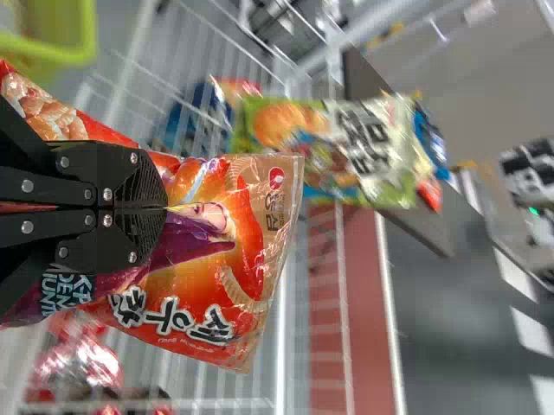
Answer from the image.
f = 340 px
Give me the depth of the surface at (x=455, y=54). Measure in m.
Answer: The distance between the lens and the surface at (x=455, y=54) is 1.657 m.
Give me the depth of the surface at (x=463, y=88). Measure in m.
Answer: The distance between the lens and the surface at (x=463, y=88) is 1.708 m.
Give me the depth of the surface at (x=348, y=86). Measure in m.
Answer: The distance between the lens and the surface at (x=348, y=86) is 1.303 m.
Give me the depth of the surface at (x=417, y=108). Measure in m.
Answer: The distance between the lens and the surface at (x=417, y=108) is 1.645 m.
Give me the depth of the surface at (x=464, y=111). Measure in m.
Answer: The distance between the lens and the surface at (x=464, y=111) is 1.839 m.
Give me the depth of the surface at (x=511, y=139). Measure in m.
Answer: The distance between the lens and the surface at (x=511, y=139) is 1.977 m.
